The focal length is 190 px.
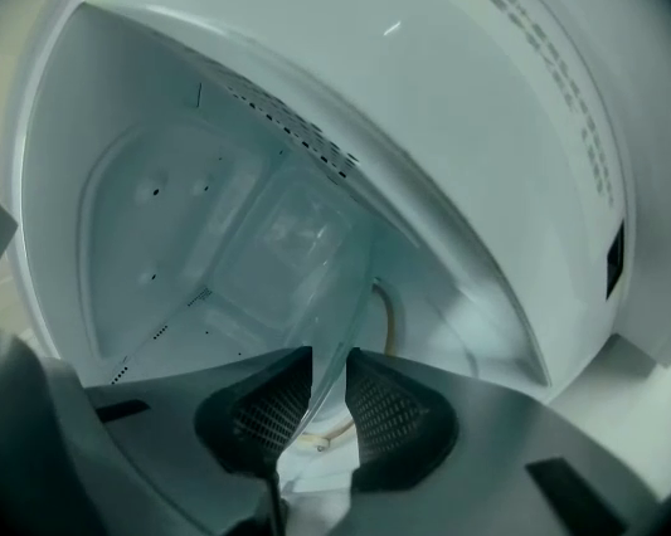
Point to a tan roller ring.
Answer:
[390,321]

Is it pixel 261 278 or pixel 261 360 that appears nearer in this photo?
pixel 261 360

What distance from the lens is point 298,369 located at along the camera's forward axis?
96 mm

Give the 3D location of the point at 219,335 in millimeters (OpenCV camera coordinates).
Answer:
(-187, 113, 274)

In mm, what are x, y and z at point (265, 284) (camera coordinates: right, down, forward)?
(-109, 27, 285)

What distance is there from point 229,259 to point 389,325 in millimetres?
235

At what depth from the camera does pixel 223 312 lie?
0.291m

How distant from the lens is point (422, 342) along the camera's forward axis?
0.416 feet

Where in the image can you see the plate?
[290,249]

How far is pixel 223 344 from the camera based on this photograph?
27.2 cm

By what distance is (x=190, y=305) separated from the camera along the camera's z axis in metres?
0.249

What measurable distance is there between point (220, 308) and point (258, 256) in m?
0.123

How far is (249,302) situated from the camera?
29.9cm

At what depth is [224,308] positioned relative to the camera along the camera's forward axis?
0.963 ft

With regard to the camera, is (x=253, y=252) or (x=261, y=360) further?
(x=253, y=252)

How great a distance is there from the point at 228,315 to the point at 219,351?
0.206 ft

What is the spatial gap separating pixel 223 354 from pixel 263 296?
115 mm

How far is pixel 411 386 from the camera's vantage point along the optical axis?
0.216 feet
